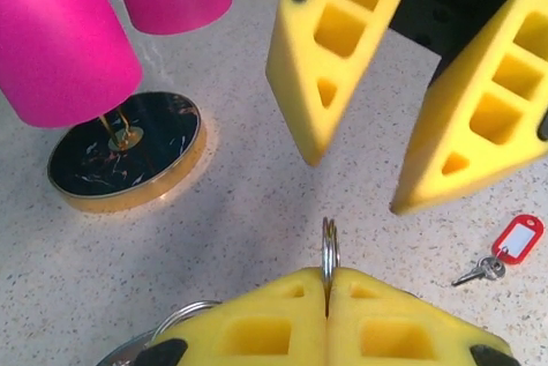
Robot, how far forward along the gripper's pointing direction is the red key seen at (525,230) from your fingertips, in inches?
It's 7.8 in.
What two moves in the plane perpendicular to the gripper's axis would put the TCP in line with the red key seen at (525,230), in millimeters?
The gripper should go 147 mm right and 144 mm down.
